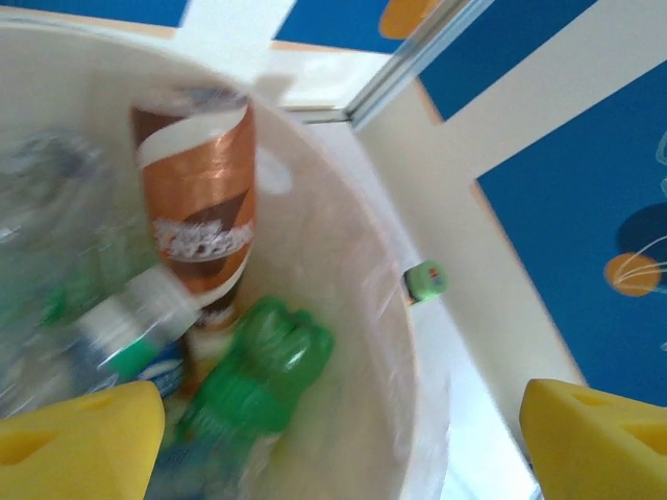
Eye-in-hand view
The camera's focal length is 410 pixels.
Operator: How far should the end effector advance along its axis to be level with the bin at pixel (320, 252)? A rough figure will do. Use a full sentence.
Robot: Looking down the gripper's axis, the fingertips are behind the bin at pixel (320, 252) by 15 centimeters.
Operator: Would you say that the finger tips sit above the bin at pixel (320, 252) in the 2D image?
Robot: No.
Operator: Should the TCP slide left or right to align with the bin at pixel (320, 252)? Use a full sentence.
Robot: The bin at pixel (320, 252) lies to the gripper's left.
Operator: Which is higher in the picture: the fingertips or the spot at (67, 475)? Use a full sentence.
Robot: The fingertips are higher in the picture.
